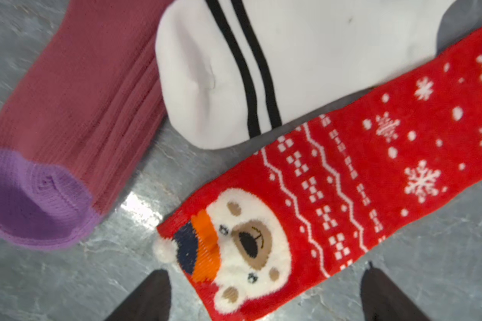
> After rotating the image 180 degrees, does the matching red sock @ [367, 166] appear to the left of the white black-striped sock @ [287, 43]?
yes
> To move the view from the maroon purple-toed sock @ [96, 78] over to the white black-striped sock @ [287, 43], should the camera pan left or right?
right
> To extend this photo's scene beyond the gripper, continuing away from the matching red sock @ [367, 166], should I add canvas on the right or left edge?
left
> Of two statements, 'the maroon purple-toed sock @ [96, 78] is left of the centre' and 'the maroon purple-toed sock @ [96, 78] is right of the centre', which is false, the second or the first?
the second
> Suppose the photo is turned upside down. Does the white black-striped sock @ [287, 43] end up nearer the bottom than the matching red sock @ [367, 166]?
yes
